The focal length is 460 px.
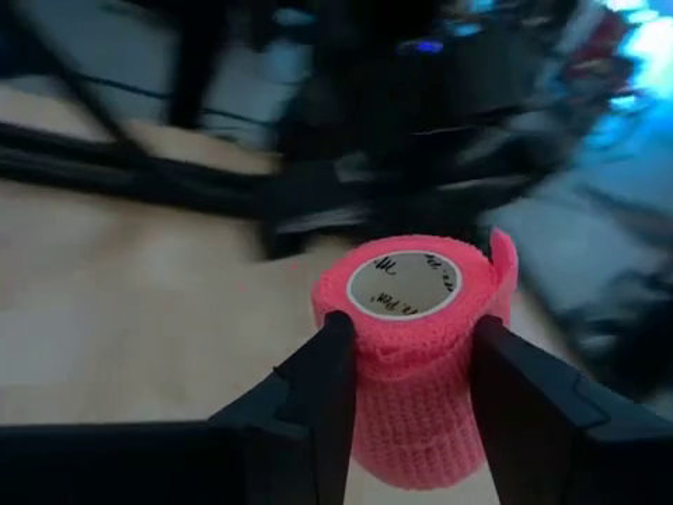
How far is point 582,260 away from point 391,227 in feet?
9.995

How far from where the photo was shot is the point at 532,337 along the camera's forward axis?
1.820 feet

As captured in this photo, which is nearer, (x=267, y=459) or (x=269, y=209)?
(x=267, y=459)

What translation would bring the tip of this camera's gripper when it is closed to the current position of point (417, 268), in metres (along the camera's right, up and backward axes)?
(0.003, 0.015, -0.012)

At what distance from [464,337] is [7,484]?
0.081 meters

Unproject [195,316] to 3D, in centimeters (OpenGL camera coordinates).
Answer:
(-12.3, -5.6, -40.7)

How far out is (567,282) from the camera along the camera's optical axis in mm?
2553

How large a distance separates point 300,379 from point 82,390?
0.314 meters

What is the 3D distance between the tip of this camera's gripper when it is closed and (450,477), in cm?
4.4

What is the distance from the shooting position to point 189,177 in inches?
20.41

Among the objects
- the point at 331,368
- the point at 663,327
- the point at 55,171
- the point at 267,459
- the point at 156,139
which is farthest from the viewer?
the point at 663,327

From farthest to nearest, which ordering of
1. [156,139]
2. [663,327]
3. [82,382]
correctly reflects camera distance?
1. [663,327]
2. [156,139]
3. [82,382]

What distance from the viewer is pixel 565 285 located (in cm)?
251.9

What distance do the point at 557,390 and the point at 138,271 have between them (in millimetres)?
416

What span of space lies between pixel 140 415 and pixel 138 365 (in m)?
0.043

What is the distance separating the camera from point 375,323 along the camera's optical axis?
10.3cm

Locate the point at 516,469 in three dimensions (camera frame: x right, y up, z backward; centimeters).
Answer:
(3.1, -3.7, -7.4)

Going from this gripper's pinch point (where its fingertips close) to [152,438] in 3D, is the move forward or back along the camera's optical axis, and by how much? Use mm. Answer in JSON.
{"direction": "back", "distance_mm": 72}

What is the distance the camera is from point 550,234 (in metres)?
2.982

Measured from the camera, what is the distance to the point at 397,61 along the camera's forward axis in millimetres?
224

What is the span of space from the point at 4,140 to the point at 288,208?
1.388 ft

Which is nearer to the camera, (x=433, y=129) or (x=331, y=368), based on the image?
(x=331, y=368)

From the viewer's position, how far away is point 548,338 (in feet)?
1.855

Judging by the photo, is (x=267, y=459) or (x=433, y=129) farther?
(x=433, y=129)

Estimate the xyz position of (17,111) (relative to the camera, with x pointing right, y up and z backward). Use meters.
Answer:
(-0.352, 0.156, -0.524)

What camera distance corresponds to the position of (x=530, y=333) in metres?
0.561

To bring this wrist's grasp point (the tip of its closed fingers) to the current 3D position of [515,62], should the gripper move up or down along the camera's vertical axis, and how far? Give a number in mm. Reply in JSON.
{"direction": "up", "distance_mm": 100}
